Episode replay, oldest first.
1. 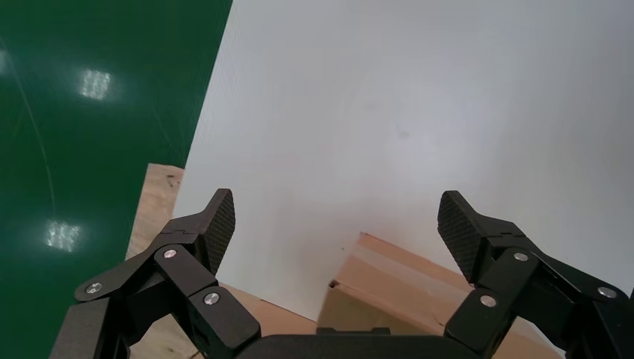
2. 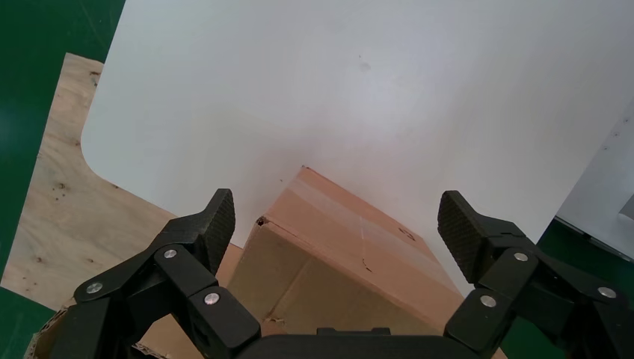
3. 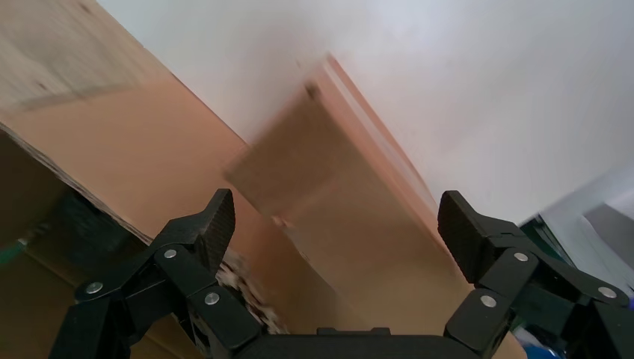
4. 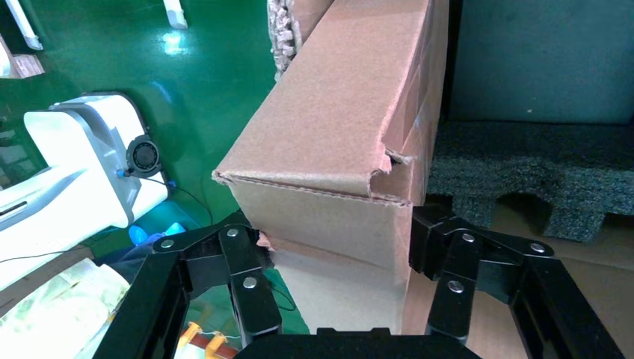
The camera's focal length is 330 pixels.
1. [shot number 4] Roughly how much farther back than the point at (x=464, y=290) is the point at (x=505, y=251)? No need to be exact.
2 centimetres
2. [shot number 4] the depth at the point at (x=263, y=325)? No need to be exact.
8 centimetres
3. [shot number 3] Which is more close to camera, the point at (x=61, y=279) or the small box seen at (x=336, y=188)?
the small box seen at (x=336, y=188)
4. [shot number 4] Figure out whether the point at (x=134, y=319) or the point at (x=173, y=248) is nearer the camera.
the point at (x=134, y=319)
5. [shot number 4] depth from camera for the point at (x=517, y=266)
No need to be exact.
11 centimetres
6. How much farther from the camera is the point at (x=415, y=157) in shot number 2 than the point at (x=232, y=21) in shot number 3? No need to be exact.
9 centimetres
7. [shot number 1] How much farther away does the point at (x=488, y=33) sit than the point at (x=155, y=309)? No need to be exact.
31 centimetres
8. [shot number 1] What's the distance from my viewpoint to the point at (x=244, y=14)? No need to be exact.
45 centimetres
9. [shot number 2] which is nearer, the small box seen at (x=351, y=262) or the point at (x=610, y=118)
the small box seen at (x=351, y=262)
